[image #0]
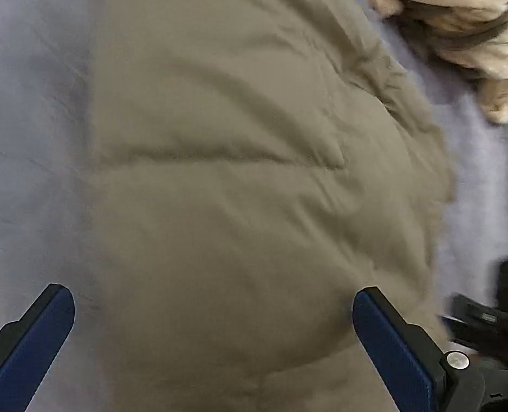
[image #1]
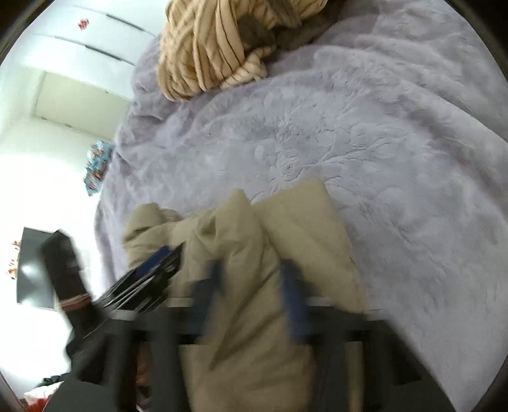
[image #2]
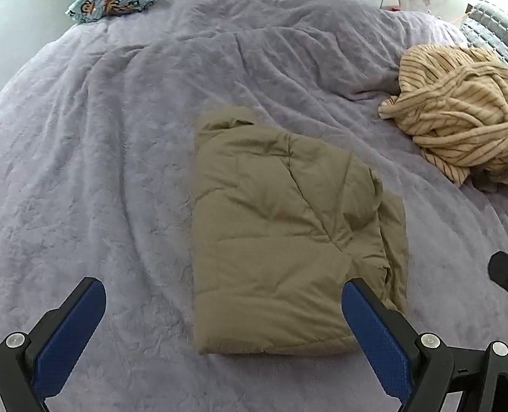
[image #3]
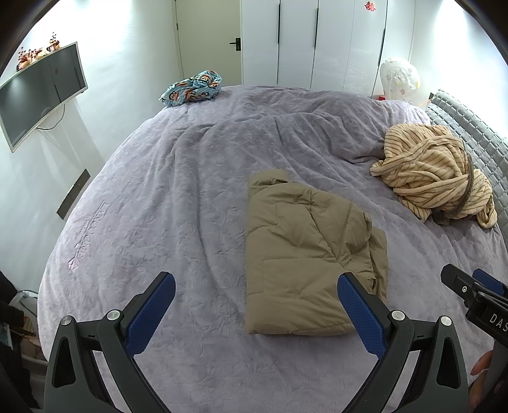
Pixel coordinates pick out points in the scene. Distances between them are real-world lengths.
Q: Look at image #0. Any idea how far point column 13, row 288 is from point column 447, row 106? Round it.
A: 27 in
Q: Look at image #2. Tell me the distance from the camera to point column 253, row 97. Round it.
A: 25 in
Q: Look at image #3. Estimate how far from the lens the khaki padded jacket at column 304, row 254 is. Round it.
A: 13 in
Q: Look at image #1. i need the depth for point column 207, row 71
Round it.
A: 12 in
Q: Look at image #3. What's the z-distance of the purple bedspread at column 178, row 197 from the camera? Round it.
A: 20 in
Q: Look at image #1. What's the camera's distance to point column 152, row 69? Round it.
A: 19 in
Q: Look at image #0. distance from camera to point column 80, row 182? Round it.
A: 6 in
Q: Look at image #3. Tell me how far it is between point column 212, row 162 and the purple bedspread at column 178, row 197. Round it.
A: 8 in
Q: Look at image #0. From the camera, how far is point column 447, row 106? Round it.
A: 22 in
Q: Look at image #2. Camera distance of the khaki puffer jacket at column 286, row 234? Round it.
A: 13 in
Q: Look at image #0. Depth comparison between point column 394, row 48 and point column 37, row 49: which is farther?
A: point column 394, row 48
